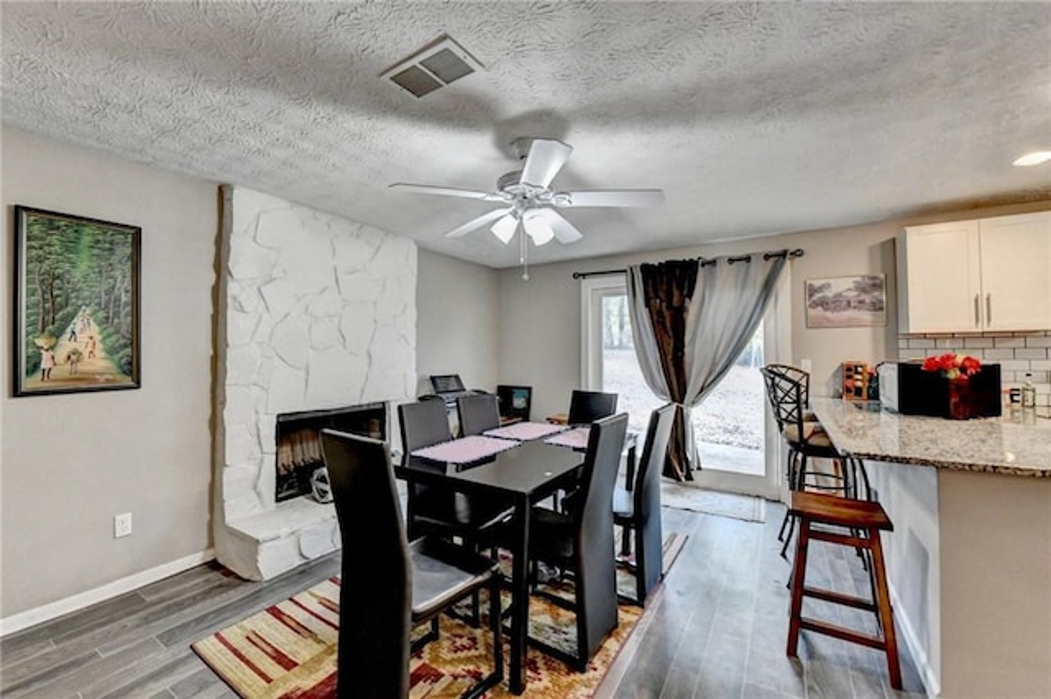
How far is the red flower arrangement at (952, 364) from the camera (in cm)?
231.4
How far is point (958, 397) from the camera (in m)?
2.299
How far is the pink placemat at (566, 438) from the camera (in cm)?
283.2
